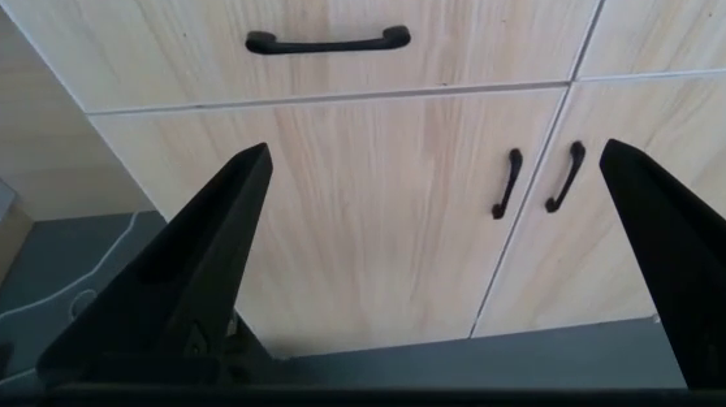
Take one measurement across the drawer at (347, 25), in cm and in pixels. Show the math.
Real size ≈ 43.5 cm
Endpoints: (33, 41), (591, 14)
Size in pixels = √((591 − 33)² + (41 − 14)²) = 559 px
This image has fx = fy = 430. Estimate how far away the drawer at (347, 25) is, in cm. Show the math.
Distance = focal length × real size ÷ size in pixels = 430 × 43.5 ÷ 559 = 33.5 cm
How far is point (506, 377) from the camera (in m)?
1.03
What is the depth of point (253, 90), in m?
0.37
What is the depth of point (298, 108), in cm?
39.7
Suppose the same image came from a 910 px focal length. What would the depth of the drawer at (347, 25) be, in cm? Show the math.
Distance = focal length × real size ÷ size in pixels = 910 × 43.5 ÷ 559 = 70.8 cm
